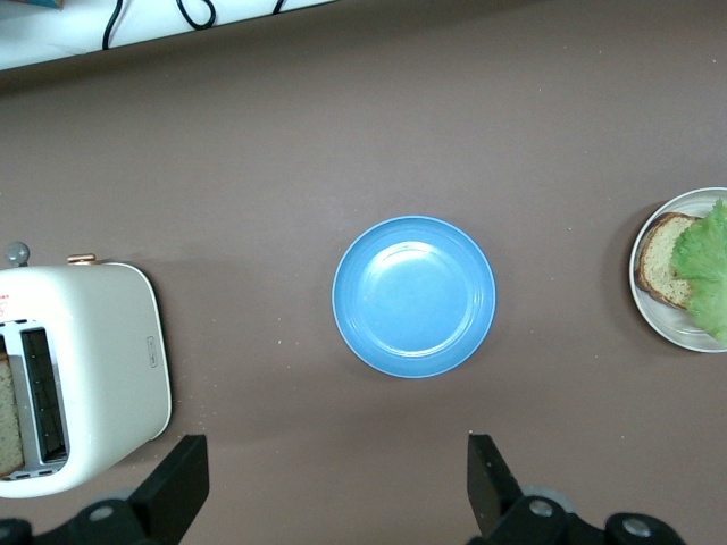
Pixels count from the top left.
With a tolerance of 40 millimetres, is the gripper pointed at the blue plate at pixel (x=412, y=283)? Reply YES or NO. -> NO.
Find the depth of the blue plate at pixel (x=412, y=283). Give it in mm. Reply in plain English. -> The distance between the camera and the blue plate at pixel (x=412, y=283) comes out to 552 millimetres.
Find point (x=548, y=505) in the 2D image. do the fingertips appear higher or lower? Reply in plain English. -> In the 2D image, the fingertips appear higher than point (x=548, y=505).
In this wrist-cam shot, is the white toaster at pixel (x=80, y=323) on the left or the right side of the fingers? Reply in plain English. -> The white toaster at pixel (x=80, y=323) is positioned to the gripper's left.
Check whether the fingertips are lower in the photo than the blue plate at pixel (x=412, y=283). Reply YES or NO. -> YES.
